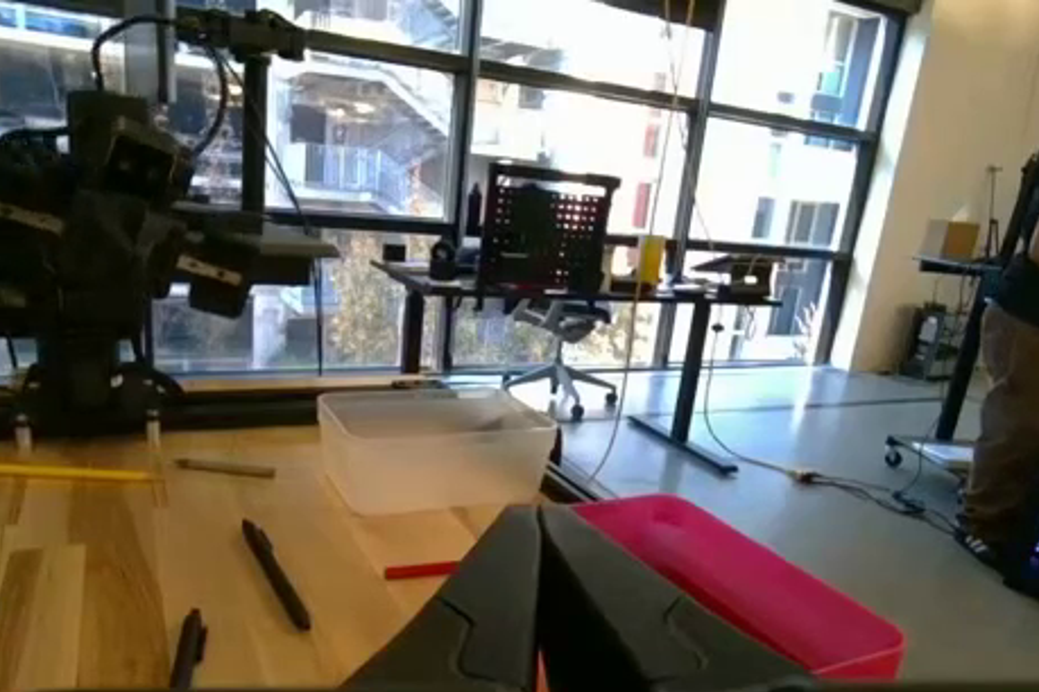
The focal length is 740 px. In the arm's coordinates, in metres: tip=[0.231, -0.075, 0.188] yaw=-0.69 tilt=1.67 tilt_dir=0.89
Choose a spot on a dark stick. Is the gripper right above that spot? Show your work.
Dark stick: at (256, 539)
Where the gripper would land: below the image
Gap right in the image ≈ -0.145 m
Gap up in the image ≈ 0.364 m
Image right, in the arm's axes = (cos(yaw), sin(yaw)) = (cos(-0.69), sin(-0.69)) = (0.771, -0.637)
Image up, in the arm's axes = (-sin(yaw), cos(yaw)) = (0.637, 0.771)
Move = gap right · image right + gap up · image up = -0.145 · (0.771, -0.637) + 0.364 · (0.637, 0.771) = (0.120, 0.373) m
New position = tip + move = (0.231, -0.075) + (0.120, 0.373) = (0.351, 0.298) m
Length of the move = √(0.120² + 0.373²) = 0.392 m
Lined up (within 0.02 m)? 0.392 ≥ 0.02, so no
